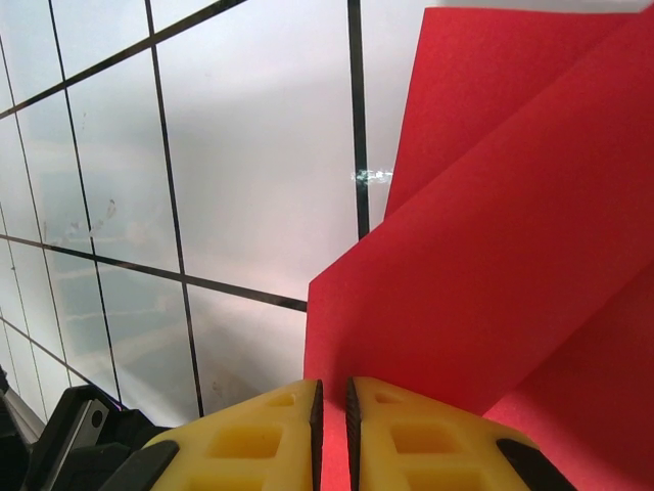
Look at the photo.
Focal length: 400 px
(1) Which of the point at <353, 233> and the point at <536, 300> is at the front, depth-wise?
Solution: the point at <536, 300>
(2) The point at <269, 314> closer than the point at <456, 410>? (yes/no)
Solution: no
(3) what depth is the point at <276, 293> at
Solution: about 14.3 centimetres
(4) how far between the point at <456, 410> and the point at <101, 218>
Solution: about 22.3 centimetres
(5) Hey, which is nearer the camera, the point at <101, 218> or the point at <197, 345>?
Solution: the point at <197, 345>
